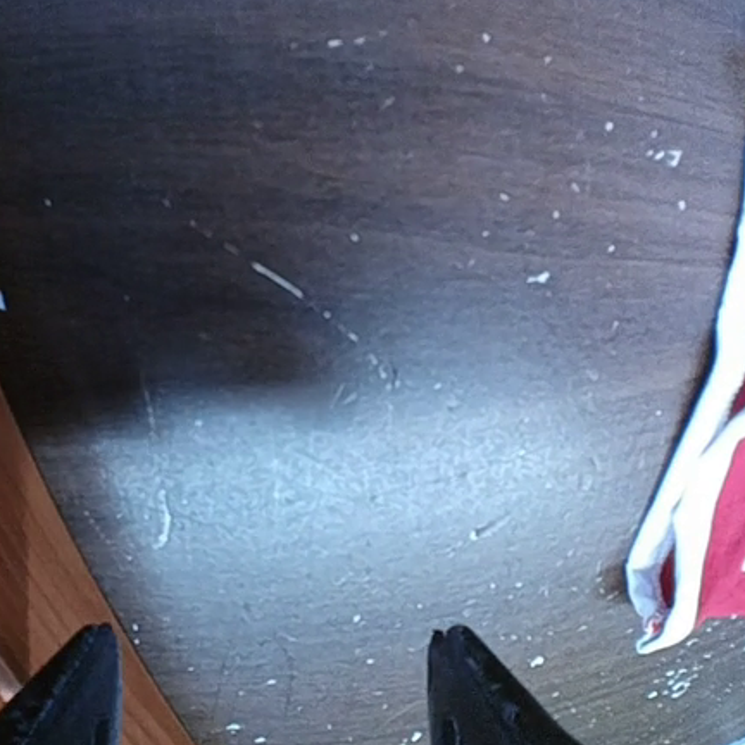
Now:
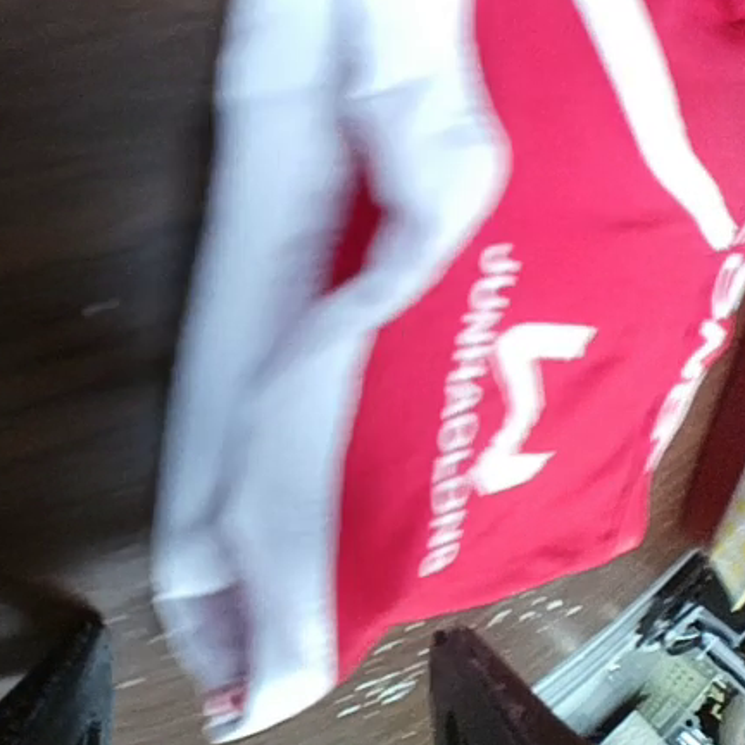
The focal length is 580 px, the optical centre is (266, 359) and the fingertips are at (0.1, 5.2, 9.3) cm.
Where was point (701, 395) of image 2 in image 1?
out of view
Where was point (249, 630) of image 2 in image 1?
[669, 587]
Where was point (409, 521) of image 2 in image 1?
[741, 536]
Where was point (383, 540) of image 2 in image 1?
[728, 545]
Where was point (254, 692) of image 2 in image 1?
[667, 621]
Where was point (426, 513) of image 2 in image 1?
out of view
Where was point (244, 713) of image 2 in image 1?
[660, 632]
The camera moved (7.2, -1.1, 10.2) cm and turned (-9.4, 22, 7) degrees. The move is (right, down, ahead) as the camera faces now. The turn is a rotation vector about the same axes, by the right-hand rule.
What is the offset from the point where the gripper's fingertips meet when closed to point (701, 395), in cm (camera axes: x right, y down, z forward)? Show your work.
In image 1: out of view, so can't triangulate
Depth by eye: about 19.5 cm
Right of the camera: about 18.1 cm
Down from the camera: about 1.5 cm
Offset = (right, down, depth) - fingertips = (18.1, 1.5, 19.5) - (0.1, 5.2, 9.3) = (18.0, -3.7, 10.2) cm
Between the fingers? no
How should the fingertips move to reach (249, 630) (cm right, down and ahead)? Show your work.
In image 1: (669, 587)
Lens distortion: too large to triangulate
Depth by eye: about 9.2 cm
Right of the camera: about -0.3 cm
Down from the camera: about 4.6 cm
Offset = (right, down, depth) - fingertips = (-0.3, 4.6, 9.2) - (0.1, 5.2, 9.3) = (-0.4, -0.6, -0.1) cm
Between the fingers? yes
